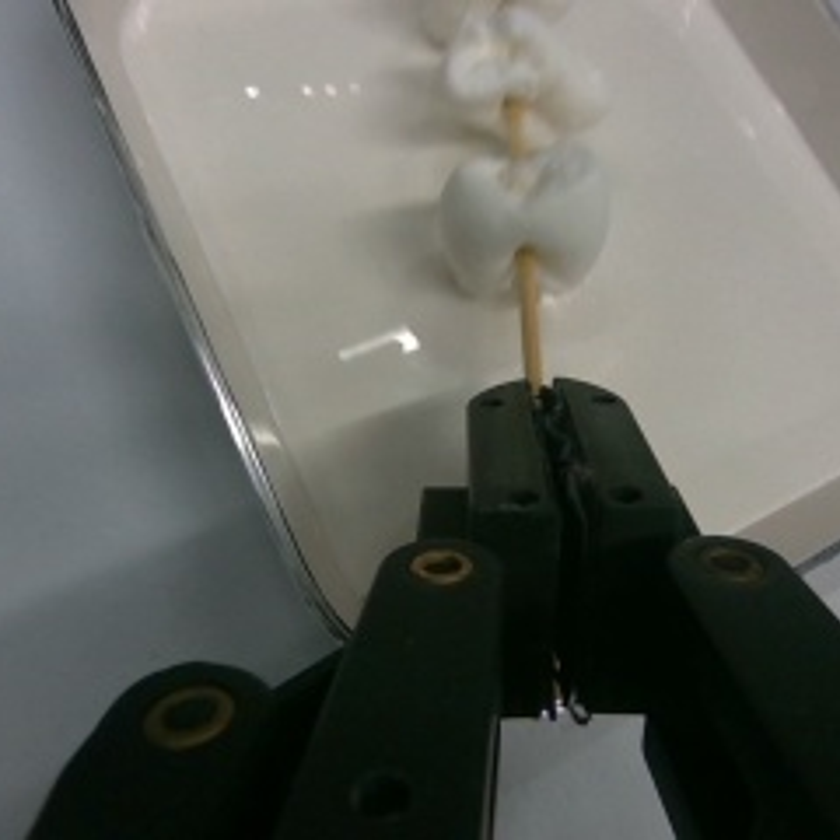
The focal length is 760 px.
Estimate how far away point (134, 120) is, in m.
0.122
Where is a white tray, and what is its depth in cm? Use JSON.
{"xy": [799, 316], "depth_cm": 15.2}
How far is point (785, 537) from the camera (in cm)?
13.3
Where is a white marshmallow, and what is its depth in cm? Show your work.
Location: (526, 201)
Edge pixels: (439, 224), (606, 216)
Span in pixels = √((606 − 439)² + (224 − 216)²) = 167 px
Actual span ≈ 2.4 cm
Depth = focal length × actual span / span in pixels = 760 × 2.4 / 167 = 10.9 cm
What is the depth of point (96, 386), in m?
0.110
